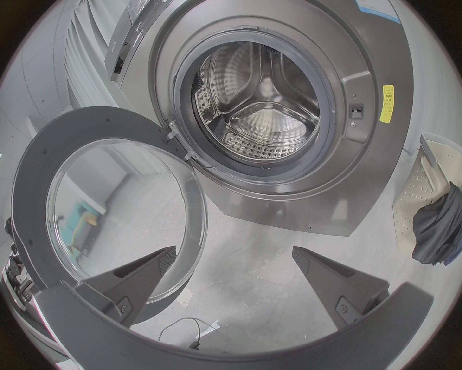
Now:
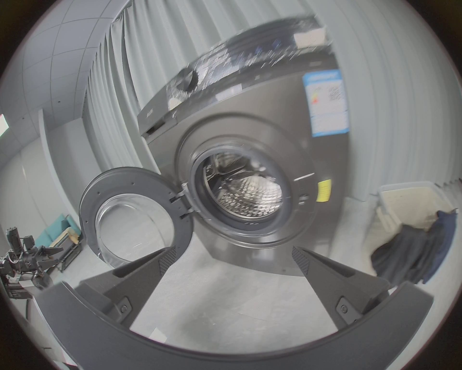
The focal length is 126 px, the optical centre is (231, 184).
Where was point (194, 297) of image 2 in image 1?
[208, 260]
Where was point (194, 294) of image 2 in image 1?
[208, 257]
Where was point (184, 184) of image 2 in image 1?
[172, 123]
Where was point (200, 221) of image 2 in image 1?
[202, 171]
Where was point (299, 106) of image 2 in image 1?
out of view
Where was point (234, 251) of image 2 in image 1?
[248, 205]
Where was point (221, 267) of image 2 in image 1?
[235, 224]
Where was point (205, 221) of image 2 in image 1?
[207, 170]
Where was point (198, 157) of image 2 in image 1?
[178, 71]
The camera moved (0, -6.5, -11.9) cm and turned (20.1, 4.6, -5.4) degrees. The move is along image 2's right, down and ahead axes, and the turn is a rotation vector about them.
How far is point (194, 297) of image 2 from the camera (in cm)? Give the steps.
In image 1: (208, 260)
Lens distortion: too large to triangulate
Estimated depth ≈ 49.8 cm
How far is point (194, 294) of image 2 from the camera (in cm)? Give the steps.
In image 1: (208, 257)
Lens distortion: too large to triangulate
Estimated depth ≈ 51.3 cm
